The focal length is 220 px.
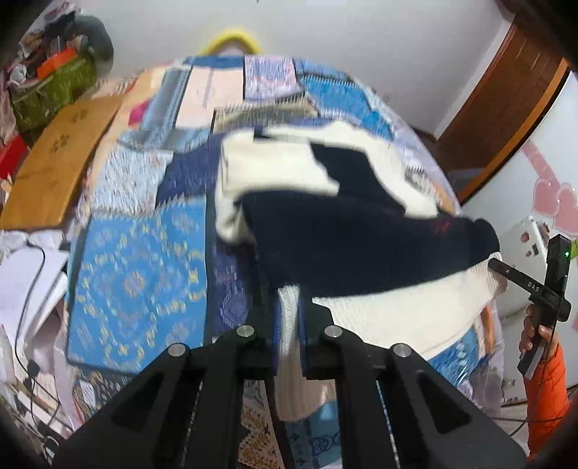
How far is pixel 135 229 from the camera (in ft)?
0.81

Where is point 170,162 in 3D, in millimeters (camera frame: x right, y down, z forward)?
(-198, -118, 319)

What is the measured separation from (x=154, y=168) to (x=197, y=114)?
24.0 cm

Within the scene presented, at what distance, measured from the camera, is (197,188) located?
0.27 metres

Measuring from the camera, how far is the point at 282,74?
57.8 centimetres

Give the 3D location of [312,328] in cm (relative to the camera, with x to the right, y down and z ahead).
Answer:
(0.9, 3.9, 8.5)

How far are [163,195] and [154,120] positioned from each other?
0.28m

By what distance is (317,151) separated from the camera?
28.3 centimetres

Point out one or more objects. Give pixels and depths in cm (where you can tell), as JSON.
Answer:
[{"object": "navy-and-white sweater", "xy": [347, 231]}, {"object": "patchwork bed", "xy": [137, 274], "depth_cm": 20.9}]

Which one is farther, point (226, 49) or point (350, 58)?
point (350, 58)

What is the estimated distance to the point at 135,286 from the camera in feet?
0.66

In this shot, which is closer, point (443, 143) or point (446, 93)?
point (446, 93)

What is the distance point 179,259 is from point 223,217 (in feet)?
0.23

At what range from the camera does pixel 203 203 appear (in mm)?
252

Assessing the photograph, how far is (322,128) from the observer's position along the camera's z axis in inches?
13.64

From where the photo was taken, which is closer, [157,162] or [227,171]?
[227,171]

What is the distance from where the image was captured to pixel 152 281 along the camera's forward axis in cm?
20.6

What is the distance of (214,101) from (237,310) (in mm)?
542
